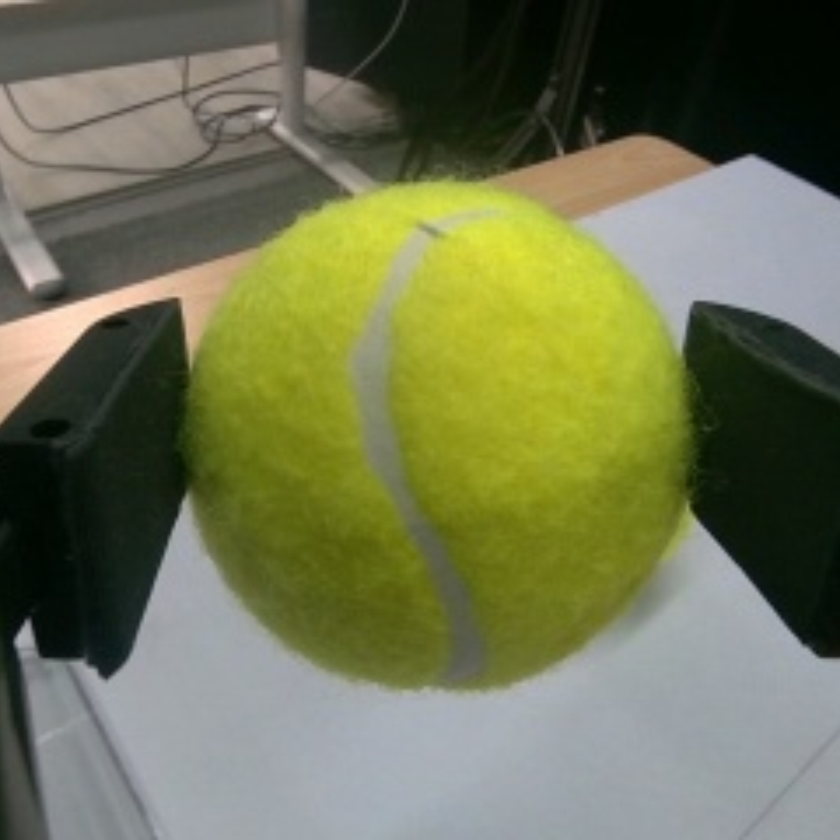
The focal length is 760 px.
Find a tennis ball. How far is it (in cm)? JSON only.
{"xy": [439, 411], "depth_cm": 8.5}
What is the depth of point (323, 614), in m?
0.096
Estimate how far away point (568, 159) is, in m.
0.636
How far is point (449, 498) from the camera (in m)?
0.086
